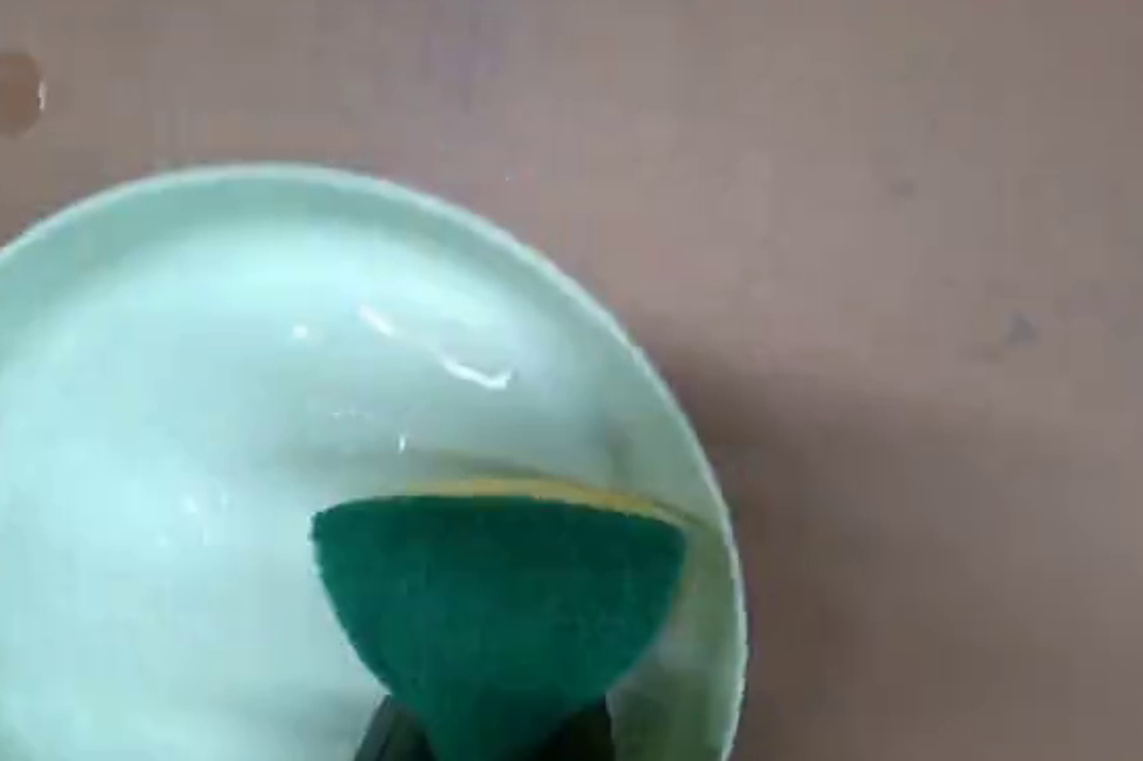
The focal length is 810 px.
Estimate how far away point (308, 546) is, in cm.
17.5
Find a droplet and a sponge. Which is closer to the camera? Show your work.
Droplet: at (1, 88), depth ≈ 16.4 cm
Sponge: at (498, 594), depth ≈ 12.7 cm
Depths: 12.7 < 16.4
Closer to the camera: sponge
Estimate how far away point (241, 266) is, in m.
0.16
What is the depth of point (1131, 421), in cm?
15.8
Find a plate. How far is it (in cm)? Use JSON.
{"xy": [187, 459], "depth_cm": 17.3}
